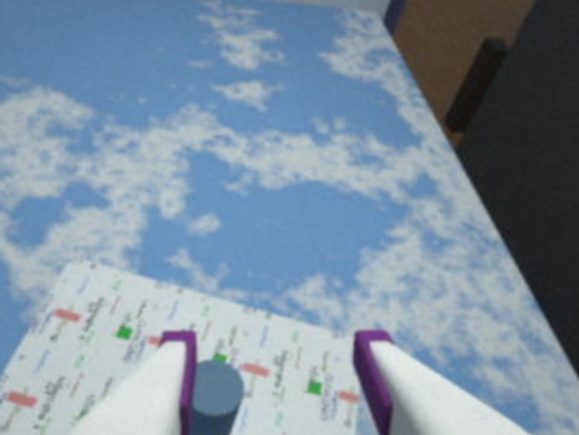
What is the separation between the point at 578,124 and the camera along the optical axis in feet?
2.526

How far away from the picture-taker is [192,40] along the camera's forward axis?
0.653 m

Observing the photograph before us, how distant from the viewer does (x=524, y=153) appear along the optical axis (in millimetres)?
862

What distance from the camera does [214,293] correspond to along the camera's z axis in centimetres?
40.8

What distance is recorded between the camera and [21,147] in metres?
0.471

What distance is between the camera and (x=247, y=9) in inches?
28.90

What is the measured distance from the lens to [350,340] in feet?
1.225

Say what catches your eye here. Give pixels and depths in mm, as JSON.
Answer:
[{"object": "cylinder", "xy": [212, 409], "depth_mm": 259}, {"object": "book", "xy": [275, 430], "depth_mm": 316}]
